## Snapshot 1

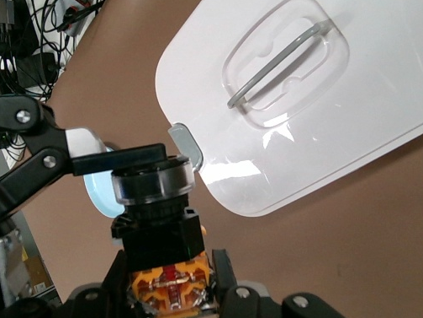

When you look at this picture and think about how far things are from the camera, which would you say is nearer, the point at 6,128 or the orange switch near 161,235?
point at 6,128
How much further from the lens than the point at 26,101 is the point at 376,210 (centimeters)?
33.2
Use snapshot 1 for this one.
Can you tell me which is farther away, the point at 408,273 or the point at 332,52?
point at 408,273
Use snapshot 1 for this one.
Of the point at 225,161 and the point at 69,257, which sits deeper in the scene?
point at 69,257
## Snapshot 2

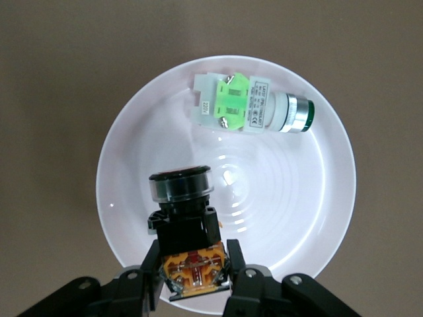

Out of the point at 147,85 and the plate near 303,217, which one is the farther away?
plate near 303,217
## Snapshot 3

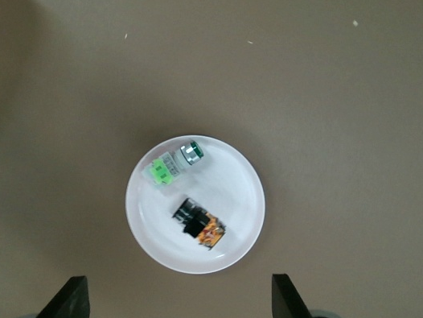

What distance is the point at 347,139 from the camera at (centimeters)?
39.7
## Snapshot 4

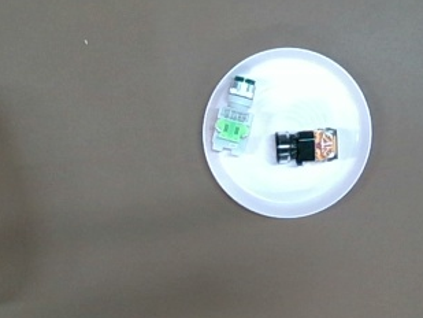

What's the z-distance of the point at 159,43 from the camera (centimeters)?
60.6
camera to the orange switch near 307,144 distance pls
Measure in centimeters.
57.2
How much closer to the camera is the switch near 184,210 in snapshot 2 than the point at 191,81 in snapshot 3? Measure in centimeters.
28.3
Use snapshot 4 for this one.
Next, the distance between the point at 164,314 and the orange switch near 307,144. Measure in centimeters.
26.2
